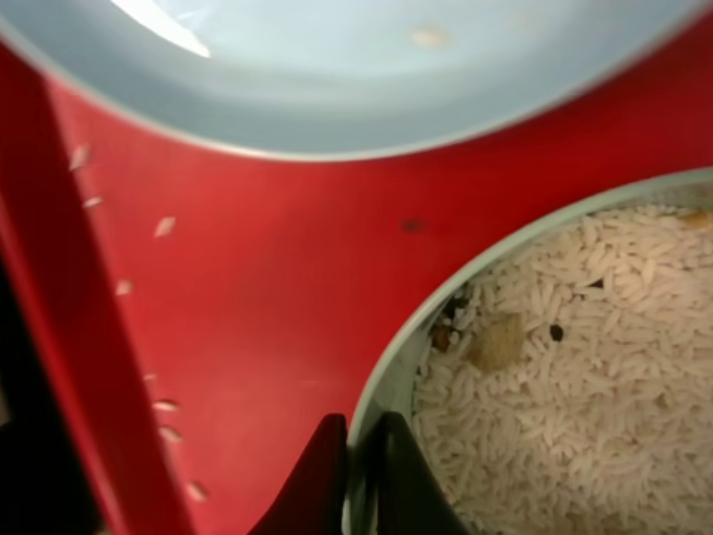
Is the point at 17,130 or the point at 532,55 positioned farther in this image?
the point at 17,130

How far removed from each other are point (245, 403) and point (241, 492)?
3.1 centimetres

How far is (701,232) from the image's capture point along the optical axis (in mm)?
88

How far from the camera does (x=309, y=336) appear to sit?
5.00 inches

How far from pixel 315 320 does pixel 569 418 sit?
0.063 m

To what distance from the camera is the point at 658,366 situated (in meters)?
0.093

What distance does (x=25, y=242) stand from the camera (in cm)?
12.8

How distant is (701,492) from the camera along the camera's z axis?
9.6 cm

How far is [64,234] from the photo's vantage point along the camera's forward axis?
0.428 feet

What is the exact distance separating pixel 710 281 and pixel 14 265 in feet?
0.529

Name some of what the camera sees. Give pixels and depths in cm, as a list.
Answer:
- red serving tray (263, 268): 12.4 cm

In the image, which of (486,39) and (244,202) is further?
(244,202)

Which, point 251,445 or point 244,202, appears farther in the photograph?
point 251,445

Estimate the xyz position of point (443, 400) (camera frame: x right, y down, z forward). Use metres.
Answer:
(0.018, 0.028, 0.100)

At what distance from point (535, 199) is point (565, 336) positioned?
3.0cm

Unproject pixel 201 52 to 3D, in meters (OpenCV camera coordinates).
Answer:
(-0.035, -0.048, 0.108)

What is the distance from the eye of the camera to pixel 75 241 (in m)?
0.131

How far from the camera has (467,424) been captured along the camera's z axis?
10.0cm
